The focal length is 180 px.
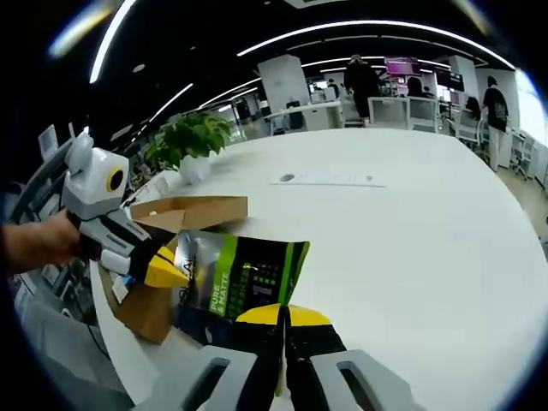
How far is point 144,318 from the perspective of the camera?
16.1 cm

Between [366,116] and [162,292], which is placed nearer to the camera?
[162,292]

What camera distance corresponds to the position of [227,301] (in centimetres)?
14.3

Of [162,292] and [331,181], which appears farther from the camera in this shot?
[331,181]

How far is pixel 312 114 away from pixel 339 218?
2.96 m

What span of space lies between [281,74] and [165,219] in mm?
5761

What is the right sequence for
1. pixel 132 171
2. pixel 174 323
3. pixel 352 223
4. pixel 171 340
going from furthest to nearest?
1. pixel 132 171
2. pixel 352 223
3. pixel 174 323
4. pixel 171 340

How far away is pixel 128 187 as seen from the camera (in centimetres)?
386.8

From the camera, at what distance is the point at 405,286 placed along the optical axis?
169mm

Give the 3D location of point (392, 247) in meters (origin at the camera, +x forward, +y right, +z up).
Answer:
(0.220, 0.156, -0.038)

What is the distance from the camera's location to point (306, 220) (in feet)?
1.04

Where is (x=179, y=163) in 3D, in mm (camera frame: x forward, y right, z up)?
(541, -360, 197)

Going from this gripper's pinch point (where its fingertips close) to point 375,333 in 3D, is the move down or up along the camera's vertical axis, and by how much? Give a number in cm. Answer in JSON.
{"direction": "down", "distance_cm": 6.1}

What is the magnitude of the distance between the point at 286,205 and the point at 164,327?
0.32m

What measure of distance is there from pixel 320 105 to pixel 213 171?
275.4 centimetres

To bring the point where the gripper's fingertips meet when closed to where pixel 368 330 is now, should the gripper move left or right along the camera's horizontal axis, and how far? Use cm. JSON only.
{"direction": "right", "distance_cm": 7.8}

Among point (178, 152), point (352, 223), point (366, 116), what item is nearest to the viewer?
point (352, 223)

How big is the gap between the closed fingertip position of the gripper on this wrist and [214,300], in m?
0.08

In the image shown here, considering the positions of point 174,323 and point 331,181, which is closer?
point 174,323

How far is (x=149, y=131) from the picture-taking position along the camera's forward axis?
440.1 cm

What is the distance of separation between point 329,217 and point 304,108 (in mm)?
3152

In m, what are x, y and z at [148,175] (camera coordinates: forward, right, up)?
(4.437, -4.195, 1.412)

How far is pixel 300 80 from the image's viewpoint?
4212 millimetres

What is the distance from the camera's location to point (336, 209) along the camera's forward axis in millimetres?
320

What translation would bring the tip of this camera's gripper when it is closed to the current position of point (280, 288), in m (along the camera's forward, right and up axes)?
(0.002, -0.013, 0.003)

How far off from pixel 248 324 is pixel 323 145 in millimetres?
678

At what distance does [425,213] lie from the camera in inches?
9.56
